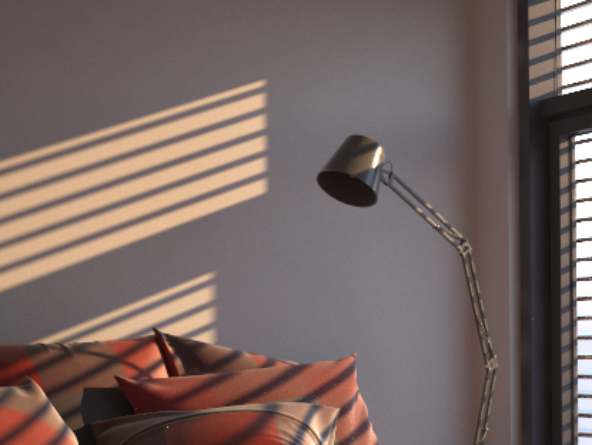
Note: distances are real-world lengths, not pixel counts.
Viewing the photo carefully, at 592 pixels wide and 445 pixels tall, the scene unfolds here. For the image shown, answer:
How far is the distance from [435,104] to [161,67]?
1.06m

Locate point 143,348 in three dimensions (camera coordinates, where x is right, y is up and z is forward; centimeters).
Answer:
(-45, -37, 377)

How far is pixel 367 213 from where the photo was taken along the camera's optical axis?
14.7 ft

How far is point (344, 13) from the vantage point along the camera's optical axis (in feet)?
14.8

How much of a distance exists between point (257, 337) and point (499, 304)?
0.94 m

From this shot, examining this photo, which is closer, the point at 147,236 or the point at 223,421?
the point at 223,421

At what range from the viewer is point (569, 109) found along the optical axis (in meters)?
4.45

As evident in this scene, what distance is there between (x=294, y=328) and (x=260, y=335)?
13 centimetres

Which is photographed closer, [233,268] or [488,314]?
[233,268]

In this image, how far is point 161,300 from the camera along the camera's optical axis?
4073 millimetres

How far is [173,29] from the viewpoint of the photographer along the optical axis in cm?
418

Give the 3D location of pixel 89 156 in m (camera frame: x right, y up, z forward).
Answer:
(-0.63, 0.20, 4.01)

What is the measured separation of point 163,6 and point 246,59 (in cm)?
32

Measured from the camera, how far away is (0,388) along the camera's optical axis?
329 centimetres

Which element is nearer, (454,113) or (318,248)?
(318,248)

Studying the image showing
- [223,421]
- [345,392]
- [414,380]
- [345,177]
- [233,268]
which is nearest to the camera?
[223,421]

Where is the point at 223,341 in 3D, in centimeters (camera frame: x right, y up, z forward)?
(-24, -39, 416)

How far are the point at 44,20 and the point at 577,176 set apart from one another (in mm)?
1867

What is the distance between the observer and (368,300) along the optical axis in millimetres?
4449

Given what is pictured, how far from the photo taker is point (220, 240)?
4.19 m

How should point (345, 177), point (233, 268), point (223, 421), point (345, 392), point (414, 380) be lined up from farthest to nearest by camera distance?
point (414, 380), point (233, 268), point (345, 177), point (345, 392), point (223, 421)

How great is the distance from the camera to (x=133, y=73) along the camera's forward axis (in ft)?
13.5

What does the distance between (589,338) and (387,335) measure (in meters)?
0.72
